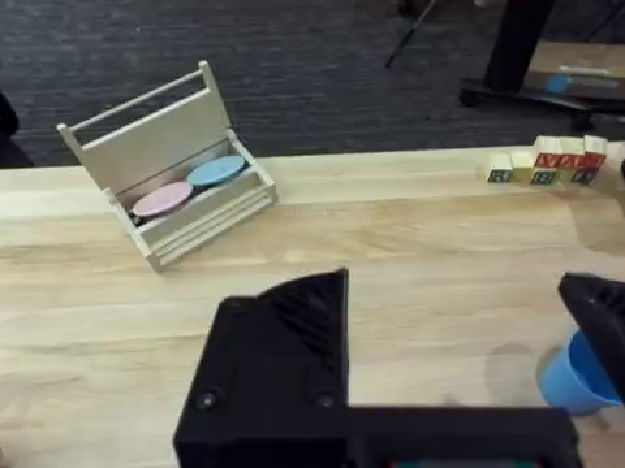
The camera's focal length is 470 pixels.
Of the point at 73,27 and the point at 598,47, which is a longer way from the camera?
point at 73,27

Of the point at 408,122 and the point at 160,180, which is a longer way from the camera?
point at 408,122

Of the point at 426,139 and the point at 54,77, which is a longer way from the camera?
point at 54,77

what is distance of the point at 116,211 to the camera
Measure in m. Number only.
0.6

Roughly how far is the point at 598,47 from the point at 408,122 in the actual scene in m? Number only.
0.9

